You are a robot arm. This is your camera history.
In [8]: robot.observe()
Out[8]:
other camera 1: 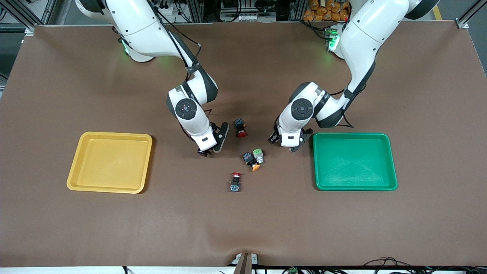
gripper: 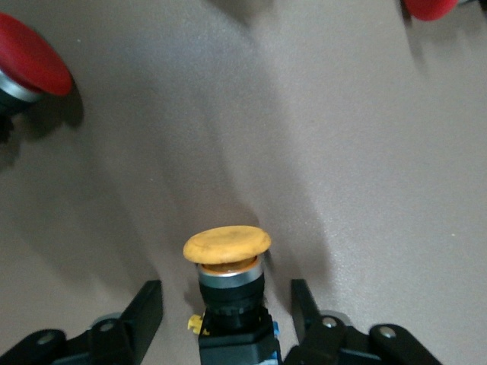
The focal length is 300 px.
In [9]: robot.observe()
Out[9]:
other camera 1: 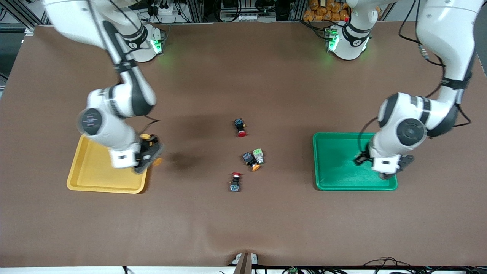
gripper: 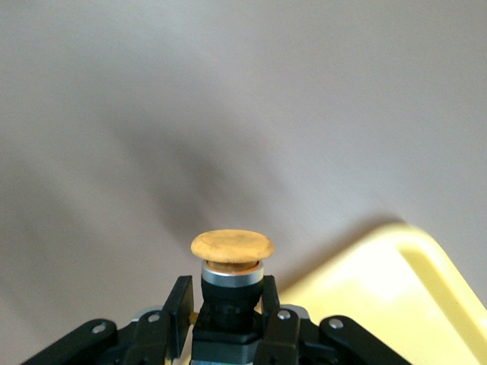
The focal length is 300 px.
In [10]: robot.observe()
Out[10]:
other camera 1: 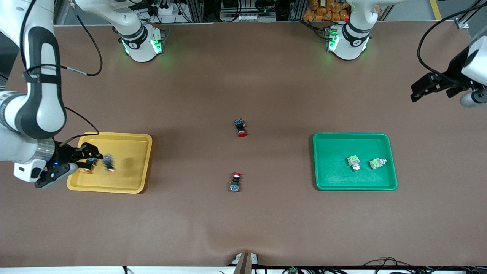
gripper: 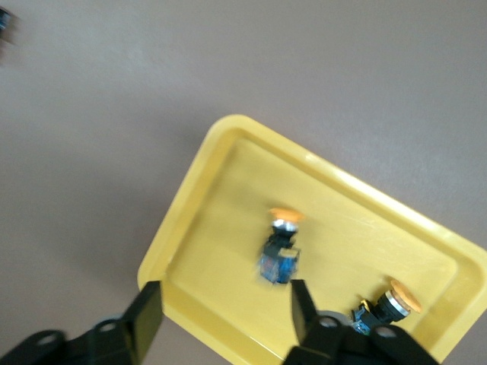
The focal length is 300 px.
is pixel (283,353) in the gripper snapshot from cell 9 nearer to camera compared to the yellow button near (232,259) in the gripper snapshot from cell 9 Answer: Yes.
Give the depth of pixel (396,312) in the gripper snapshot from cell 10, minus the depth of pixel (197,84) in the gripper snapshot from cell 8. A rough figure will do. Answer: 0.15 metres.
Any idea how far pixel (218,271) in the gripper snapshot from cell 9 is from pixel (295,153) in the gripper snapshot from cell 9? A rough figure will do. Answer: 0.17 metres.
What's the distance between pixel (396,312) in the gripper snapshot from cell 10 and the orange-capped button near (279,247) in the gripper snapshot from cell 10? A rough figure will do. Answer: 0.14 metres.
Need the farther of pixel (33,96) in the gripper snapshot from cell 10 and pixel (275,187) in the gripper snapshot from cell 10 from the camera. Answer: Pixel (33,96) in the gripper snapshot from cell 10.
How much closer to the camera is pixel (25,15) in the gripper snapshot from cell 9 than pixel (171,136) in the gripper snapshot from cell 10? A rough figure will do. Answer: 0.10 metres.
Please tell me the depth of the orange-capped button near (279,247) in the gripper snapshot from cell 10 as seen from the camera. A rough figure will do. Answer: 0.33 metres.
